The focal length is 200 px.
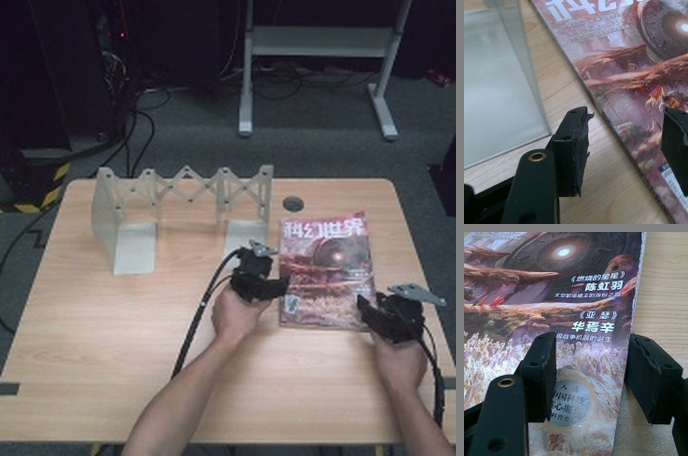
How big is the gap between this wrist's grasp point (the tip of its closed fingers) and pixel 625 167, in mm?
31

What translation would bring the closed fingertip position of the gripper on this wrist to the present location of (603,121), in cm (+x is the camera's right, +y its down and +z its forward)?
(-0.7, -0.1, 3.0)

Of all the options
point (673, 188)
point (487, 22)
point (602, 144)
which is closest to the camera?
point (673, 188)

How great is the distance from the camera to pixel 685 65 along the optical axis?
0.528 feet

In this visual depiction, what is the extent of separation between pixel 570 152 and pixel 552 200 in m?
0.023

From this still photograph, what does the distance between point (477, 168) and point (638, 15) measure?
0.598 feet

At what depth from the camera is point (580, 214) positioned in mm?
112

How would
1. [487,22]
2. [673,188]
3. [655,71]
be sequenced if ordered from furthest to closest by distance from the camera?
[487,22] → [655,71] → [673,188]

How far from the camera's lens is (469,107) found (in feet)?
0.466

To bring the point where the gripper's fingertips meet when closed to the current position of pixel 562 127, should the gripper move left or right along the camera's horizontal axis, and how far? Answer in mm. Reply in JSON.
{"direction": "left", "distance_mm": 32}

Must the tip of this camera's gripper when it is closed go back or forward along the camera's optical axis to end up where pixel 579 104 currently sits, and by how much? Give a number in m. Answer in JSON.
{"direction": "forward", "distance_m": 0.036}

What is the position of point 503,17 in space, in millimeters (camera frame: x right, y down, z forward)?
(-62, -83, 187)

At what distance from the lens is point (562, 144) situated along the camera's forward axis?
7.3cm

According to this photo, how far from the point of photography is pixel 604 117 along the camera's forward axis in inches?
5.50

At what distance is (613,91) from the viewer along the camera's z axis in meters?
0.145

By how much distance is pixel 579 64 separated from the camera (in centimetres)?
15.7

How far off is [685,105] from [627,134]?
0.053 m

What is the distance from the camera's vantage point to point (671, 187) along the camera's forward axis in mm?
111

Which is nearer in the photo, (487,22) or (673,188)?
(673,188)

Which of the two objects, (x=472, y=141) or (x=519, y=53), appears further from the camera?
(x=519, y=53)

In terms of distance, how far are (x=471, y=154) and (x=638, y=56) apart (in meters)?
0.137

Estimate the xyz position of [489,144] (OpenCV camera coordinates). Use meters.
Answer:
(-0.051, 0.019, 0.130)

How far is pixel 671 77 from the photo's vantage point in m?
0.155

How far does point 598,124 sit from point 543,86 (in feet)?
0.163

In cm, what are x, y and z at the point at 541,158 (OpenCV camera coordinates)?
(-1.1, 1.6, 7.1)

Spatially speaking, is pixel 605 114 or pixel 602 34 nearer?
pixel 605 114

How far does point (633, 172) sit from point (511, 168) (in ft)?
0.240
